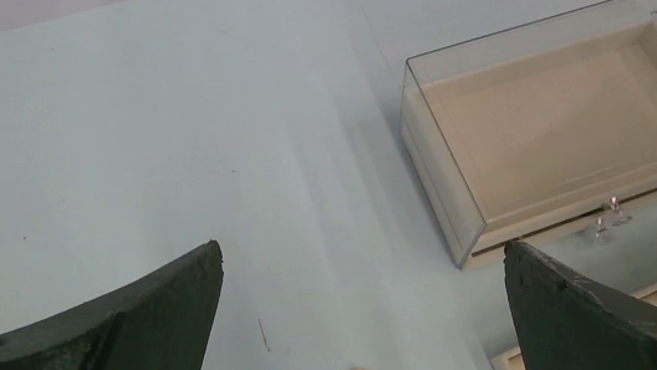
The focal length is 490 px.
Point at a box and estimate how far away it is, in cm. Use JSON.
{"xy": [624, 99], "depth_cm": 40.5}
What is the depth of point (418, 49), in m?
0.482
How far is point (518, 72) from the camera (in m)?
0.406
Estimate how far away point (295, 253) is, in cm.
39.6
